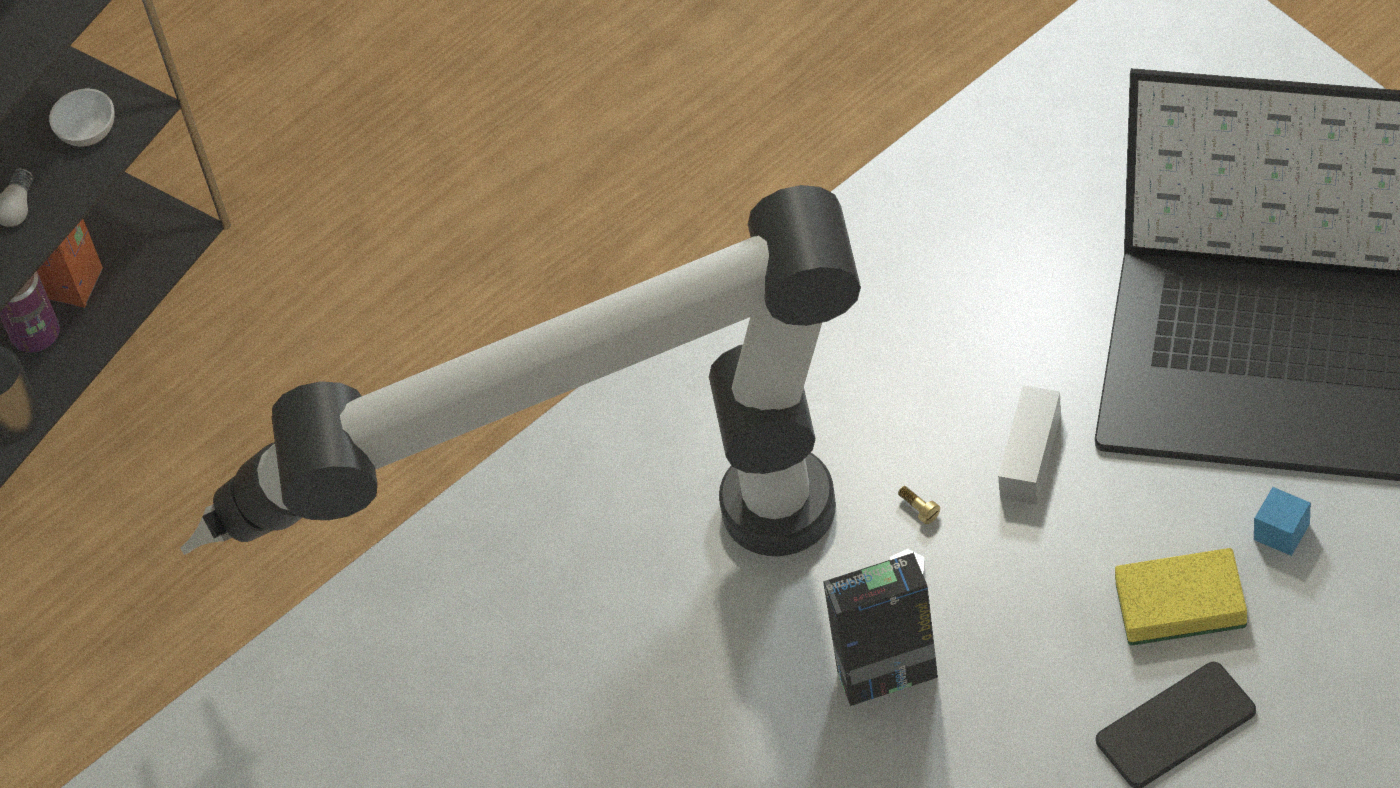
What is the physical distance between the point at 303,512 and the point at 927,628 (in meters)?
0.589

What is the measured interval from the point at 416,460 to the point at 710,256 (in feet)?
4.904

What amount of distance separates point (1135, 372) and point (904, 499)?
10.49 inches

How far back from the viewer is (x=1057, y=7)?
5173 millimetres

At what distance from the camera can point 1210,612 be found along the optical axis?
11.933 ft

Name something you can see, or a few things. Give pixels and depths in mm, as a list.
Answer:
- sponge (1180,596): 3650 mm
- cube (1282,521): 3672 mm

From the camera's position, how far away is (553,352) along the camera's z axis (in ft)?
11.248

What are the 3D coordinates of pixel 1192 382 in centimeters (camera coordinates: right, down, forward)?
(48.4, -1.1, 380.3)

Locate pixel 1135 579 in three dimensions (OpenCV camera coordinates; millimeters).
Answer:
(412, 176, 3666)

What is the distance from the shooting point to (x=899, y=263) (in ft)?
12.911

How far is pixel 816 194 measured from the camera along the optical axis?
344.4 centimetres

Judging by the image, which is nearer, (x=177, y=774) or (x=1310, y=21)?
(x=177, y=774)

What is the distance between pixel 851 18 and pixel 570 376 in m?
1.857

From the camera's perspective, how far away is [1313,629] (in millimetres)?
3649

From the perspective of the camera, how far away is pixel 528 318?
16.343ft

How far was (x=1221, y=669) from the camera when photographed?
11.898 feet

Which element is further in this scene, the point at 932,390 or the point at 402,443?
the point at 932,390

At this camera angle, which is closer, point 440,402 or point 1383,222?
point 440,402
